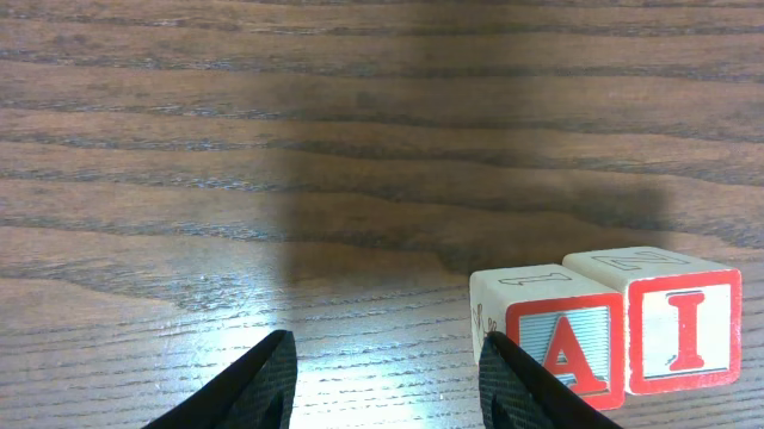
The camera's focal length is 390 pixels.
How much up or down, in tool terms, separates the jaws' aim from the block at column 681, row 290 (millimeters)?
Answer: up 15 mm
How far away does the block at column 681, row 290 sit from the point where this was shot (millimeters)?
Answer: 93 mm
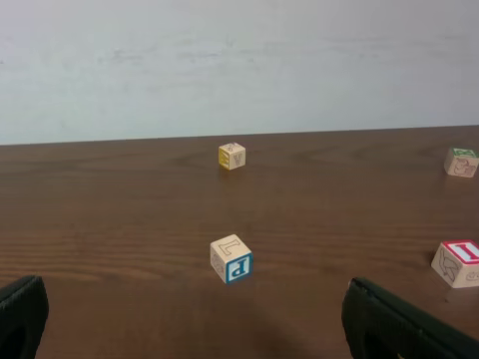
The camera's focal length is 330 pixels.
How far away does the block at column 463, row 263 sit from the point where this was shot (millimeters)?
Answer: 279 mm
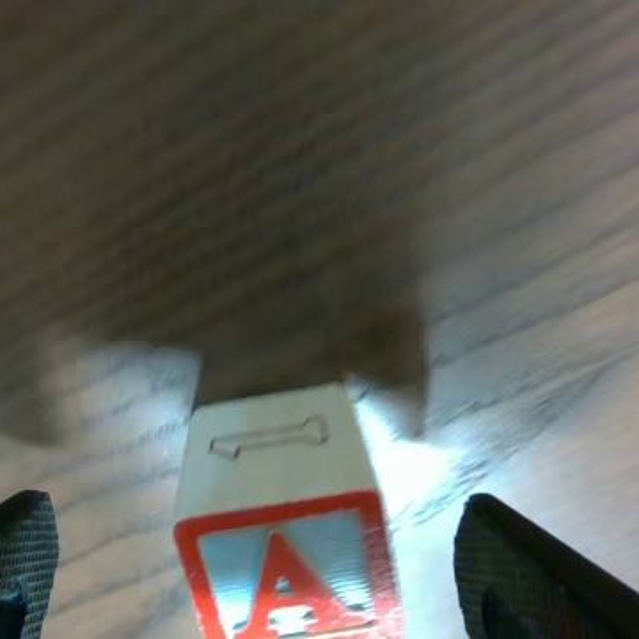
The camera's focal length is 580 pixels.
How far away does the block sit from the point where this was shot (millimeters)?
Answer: 79 mm
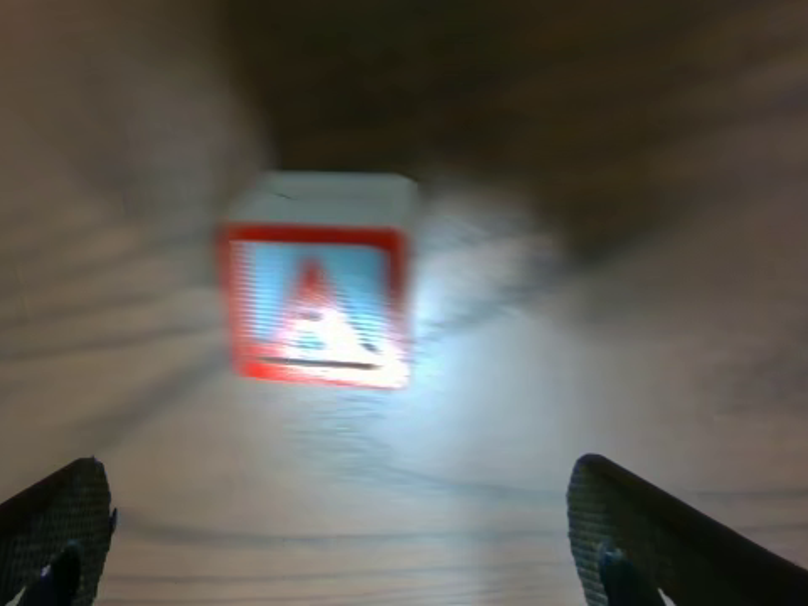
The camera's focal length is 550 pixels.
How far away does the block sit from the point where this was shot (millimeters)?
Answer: 85 mm
